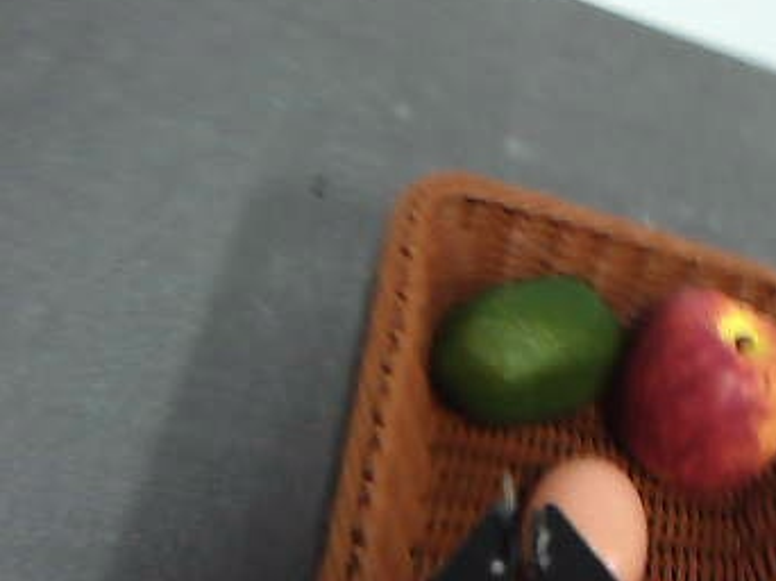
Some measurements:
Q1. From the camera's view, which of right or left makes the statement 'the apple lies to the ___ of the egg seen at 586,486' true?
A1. right

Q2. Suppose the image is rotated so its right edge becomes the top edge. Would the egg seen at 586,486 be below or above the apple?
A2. below

